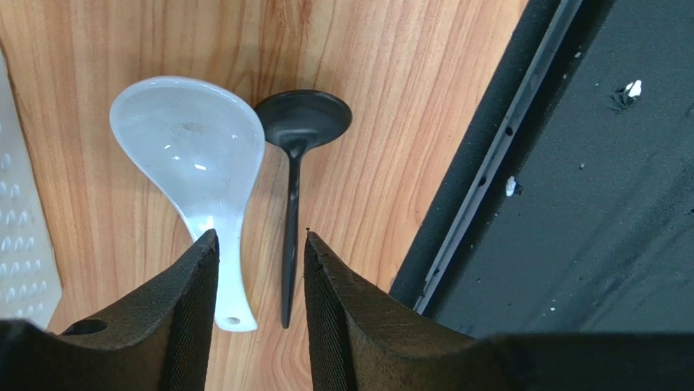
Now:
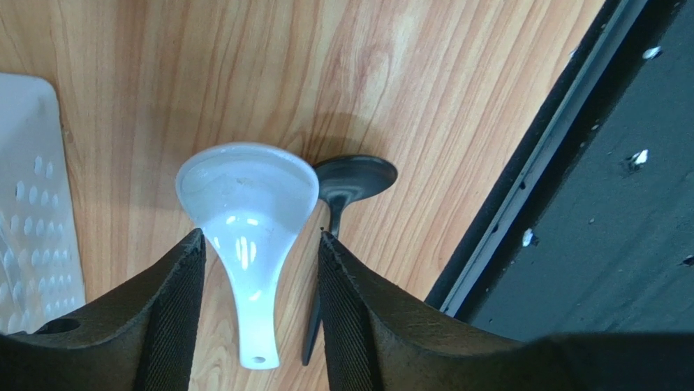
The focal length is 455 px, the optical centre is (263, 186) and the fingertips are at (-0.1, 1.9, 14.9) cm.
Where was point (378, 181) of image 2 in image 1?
[333, 123]
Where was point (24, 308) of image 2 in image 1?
out of view
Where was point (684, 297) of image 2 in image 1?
out of view
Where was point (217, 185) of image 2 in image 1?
[156, 127]
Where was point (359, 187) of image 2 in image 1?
[315, 130]
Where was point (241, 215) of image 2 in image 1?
[188, 162]
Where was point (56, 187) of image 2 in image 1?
[8, 146]
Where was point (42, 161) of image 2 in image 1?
out of view
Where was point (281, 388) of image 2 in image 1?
[264, 352]
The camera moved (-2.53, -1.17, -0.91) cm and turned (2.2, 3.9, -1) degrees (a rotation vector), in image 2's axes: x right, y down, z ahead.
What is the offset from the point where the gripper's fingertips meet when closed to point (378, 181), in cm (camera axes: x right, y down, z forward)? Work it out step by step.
Match in image 1: (333, 123)
Lens distortion: small
Corrected for the turn = (333, 123) rotated by (-2.2, -3.9, 1) degrees = (302, 142)
Disparity in x = 302 - 378 = -76 px
Pixels from centre = 302 - 263 = 39 px
Depth = (focal length · move right - pixels from centre · move ahead) / disparity = (455 · (-2.53) - 39 · (-0.91)) / (-76) = (-1151.15 - (-35.49)) / (-76) = -1115.66 / (-76) = 14.7 cm
Right of the camera = (x - centre x) · depth / focal length = (378 - 263) · 14.7 / 455 = 3.7 cm
Down from the camera = (y - centre y) · depth / focal length = (181 - 186) · 14.7 / 455 = -0.2 cm
Offset = (right, down, depth) - fingertips = (3.7, -0.2, 14.7) - (-0.1, 1.9, 14.9) = (3.8, -2.1, -0.2) cm
Would the fingertips close on that exact spot? maybe
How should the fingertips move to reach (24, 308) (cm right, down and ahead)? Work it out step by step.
Match in image 1: out of view, so can't triangulate
Depth by eye ≈ 13.2 cm
Right of the camera = (x - centre x) · depth / focal length = (24 - 263) · 13.2 / 455 = -6.9 cm
Down from the camera = (y - centre y) · depth / focal length = (308 - 186) · 13.2 / 455 = 3.5 cm
Offset = (right, down, depth) - fingertips = (-6.9, 3.5, 13.2) - (-0.1, 1.9, 14.9) = (-6.8, 1.6, -1.7) cm
Would the fingertips close on that exact spot? no
